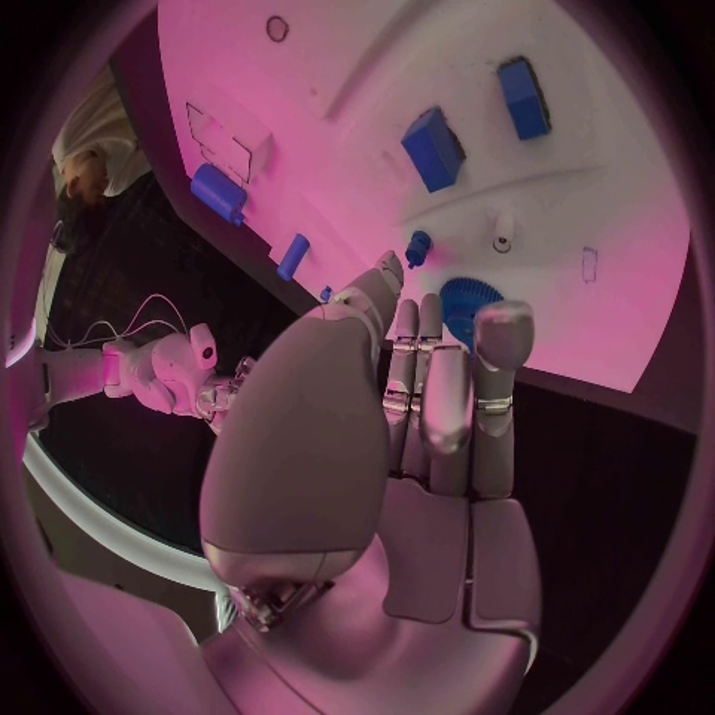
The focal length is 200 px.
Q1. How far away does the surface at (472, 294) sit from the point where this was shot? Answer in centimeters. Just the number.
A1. 12.8

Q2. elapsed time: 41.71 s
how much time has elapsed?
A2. 41.71 seconds have elapsed.

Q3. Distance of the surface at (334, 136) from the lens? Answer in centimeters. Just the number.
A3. 8.7

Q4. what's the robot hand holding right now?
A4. nothing that i can see

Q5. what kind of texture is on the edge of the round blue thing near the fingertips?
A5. ridged, like little teeth

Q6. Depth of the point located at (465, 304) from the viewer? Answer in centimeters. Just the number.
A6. 13.7

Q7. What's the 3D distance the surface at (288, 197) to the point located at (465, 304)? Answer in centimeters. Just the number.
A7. 16.2

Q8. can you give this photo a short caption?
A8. robot hand reaching toward a pink-lit table

